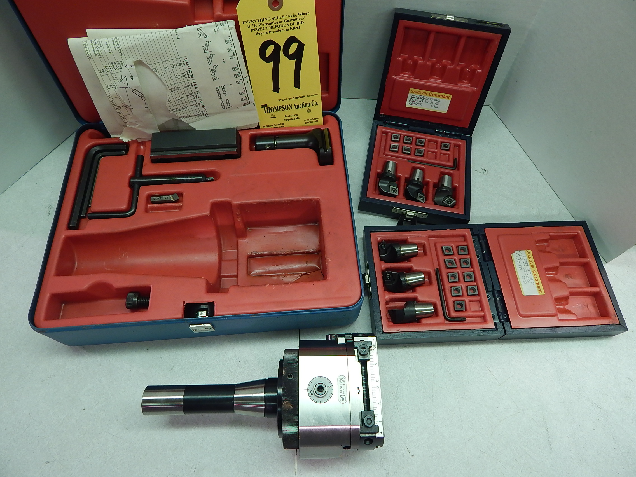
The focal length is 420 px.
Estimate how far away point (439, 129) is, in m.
0.41
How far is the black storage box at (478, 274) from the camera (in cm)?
44.7
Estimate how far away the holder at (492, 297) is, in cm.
44.7
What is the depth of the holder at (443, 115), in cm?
47.5
